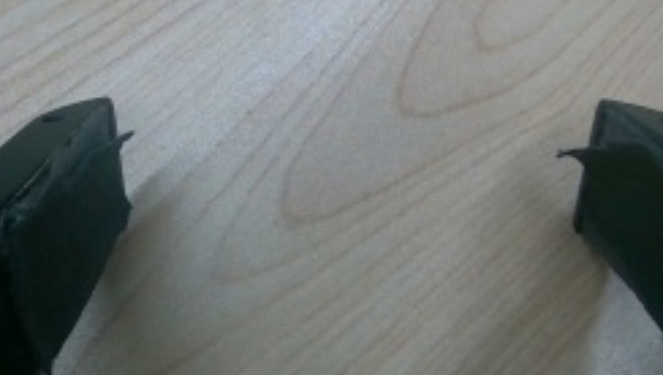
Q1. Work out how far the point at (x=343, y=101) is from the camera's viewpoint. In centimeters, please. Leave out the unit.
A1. 11.5

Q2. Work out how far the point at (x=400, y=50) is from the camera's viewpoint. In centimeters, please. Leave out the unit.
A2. 12.0

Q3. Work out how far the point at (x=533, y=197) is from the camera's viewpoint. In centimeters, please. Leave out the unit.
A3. 11.1

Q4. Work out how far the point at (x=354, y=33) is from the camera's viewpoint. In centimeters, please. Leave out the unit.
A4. 12.0

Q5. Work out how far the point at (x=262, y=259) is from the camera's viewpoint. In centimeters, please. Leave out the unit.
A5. 10.4

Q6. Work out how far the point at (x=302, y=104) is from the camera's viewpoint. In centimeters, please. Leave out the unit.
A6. 11.4

